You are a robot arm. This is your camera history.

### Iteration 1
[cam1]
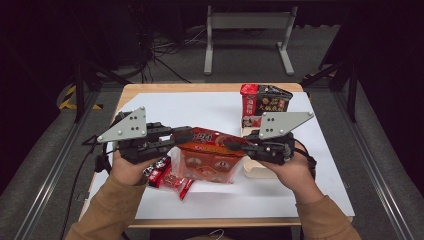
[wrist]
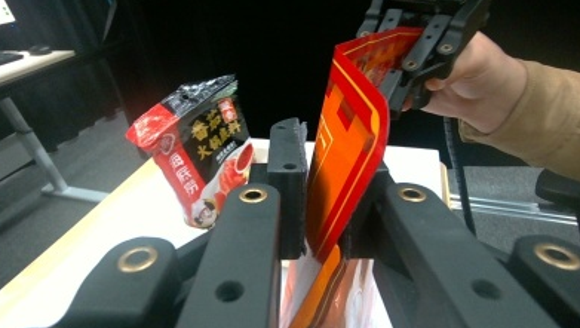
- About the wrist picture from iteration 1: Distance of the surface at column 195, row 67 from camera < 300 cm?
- Yes
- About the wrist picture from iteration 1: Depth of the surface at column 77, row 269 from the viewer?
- 44.8 cm

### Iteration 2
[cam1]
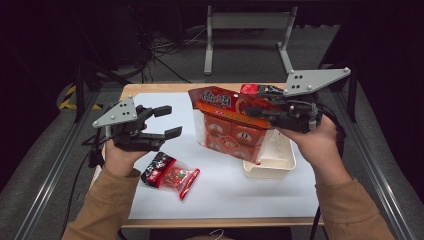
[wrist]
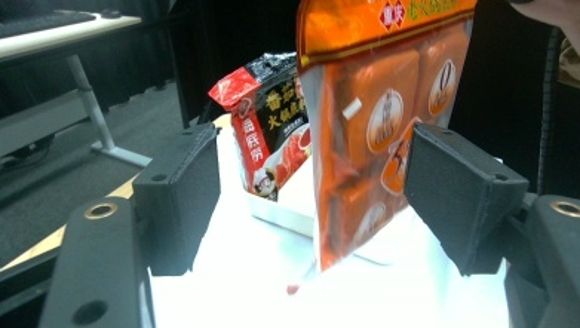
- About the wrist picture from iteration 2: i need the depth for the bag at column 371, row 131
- 17.9 cm
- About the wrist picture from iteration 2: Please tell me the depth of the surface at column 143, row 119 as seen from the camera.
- 220.4 cm
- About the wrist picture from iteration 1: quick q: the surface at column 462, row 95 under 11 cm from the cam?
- No
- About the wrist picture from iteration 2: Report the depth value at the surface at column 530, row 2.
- 25.7 cm
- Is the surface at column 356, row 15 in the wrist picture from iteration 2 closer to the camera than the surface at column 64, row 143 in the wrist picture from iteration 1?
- Yes
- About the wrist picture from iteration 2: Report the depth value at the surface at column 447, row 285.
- 35.9 cm
